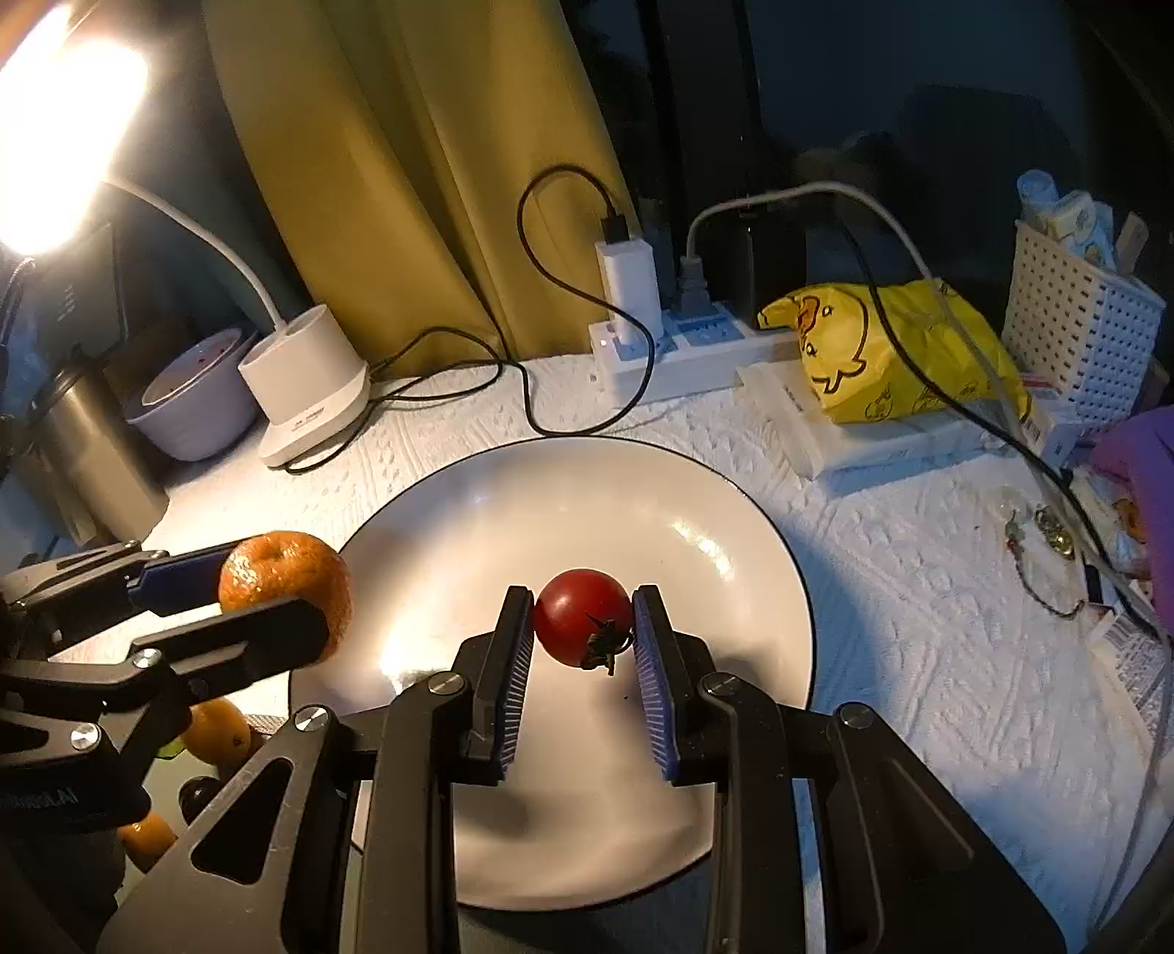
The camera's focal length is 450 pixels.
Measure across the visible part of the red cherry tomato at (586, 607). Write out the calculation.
Real size: about 2.7 cm
Endpoints: (573, 667), (595, 569)
Size in the image = sqrt((595 - 573)^2 + (667 - 569)^2) = 100 px
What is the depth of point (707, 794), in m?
0.100
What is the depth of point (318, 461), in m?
0.272
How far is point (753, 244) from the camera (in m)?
0.208
